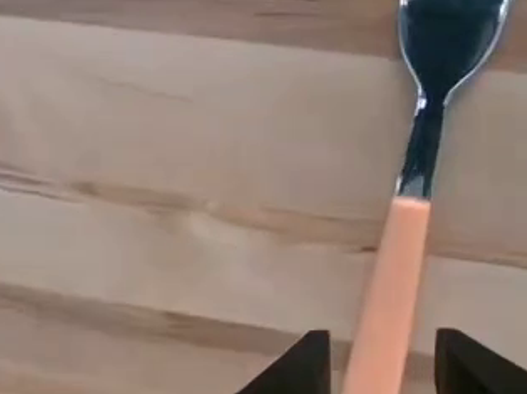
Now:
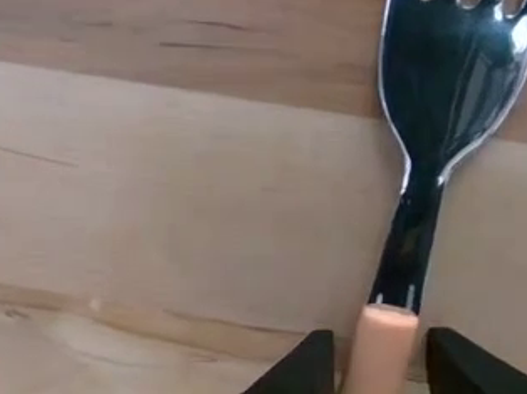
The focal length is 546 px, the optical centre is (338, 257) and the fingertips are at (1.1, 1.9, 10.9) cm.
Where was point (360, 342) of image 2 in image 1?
[393, 223]
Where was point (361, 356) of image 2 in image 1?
[395, 232]
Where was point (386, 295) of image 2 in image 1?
[409, 189]
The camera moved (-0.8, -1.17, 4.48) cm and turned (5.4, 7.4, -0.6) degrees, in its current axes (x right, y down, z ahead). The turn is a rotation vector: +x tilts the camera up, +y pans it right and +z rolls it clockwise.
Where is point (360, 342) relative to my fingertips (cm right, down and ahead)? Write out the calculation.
In image 1: (393, 223)
Lens distortion: small
Without the rotation = (393, 223) rotated by (-5.4, -7.4, 0.6) degrees = (322, 275)
Disparity in y = 275 - 342 = -67 px
Pixels from centre = 275 - 257 = 18 px
Depth = (focal length · move down - pixels from centre · move ahead) / disparity = (546 · (-1.17) - 18 · 4.48) / (-67) = (-638.82 - 80.64) / (-67) = -719.46 / (-67) = 10.7 cm
Right of the camera = (x - centre x) · depth / focal length = (360 - 338) · 10.7 / 546 = 0.4 cm
Down from the camera = (y - centre y) · depth / focal length = (342 - 257) · 10.7 / 546 = 1.7 cm
Offset = (right, down, depth) - fingertips = (0.4, 1.7, 10.7) - (1.1, 1.9, 10.9) = (-0.7, -0.2, -0.2) cm
Would the fingertips close on that exact spot? yes
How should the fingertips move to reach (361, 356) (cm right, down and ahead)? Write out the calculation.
In image 1: (395, 232)
Lens distortion: small
Without the rotation = (395, 232) rotated by (-5.4, -7.4, 0.6) degrees = (324, 284)
Disparity in y = 284 - 356 = -72 px
Pixels from centre = 284 - 257 = 27 px
Depth = (focal length · move down - pixels from centre · move ahead) / disparity = (546 · (-1.17) - 27 · 4.48) / (-72) = (-638.82 - 120.96) / (-72) = -759.78 / (-72) = 10.6 cm
Right of the camera = (x - centre x) · depth / focal length = (361 - 338) · 10.6 / 546 = 0.4 cm
Down from the camera = (y - centre y) · depth / focal length = (356 - 257) · 10.6 / 546 = 1.9 cm
Offset = (right, down, depth) - fingertips = (0.4, 1.9, 10.6) - (1.1, 1.9, 10.9) = (-0.7, 0.0, -0.3) cm
Would the fingertips close on that exact spot? yes
